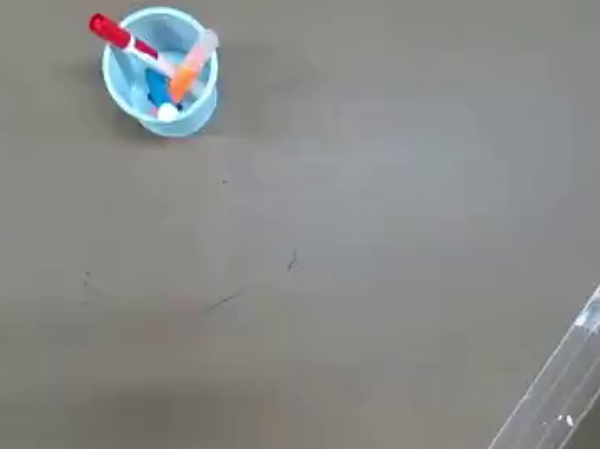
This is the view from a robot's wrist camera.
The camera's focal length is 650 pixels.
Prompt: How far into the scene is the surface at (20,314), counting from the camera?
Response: approx. 23.8 inches

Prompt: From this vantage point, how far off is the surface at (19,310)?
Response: approx. 23.8 inches

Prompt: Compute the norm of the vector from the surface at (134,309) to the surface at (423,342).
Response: approx. 11.0 inches

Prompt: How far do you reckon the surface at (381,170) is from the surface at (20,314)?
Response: approx. 14.5 inches

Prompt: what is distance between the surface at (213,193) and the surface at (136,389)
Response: approx. 7.9 inches

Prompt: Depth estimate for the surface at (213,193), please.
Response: approx. 24.3 inches

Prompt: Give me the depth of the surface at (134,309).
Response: approx. 24.0 inches

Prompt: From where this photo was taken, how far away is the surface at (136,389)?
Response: approx. 23.9 inches

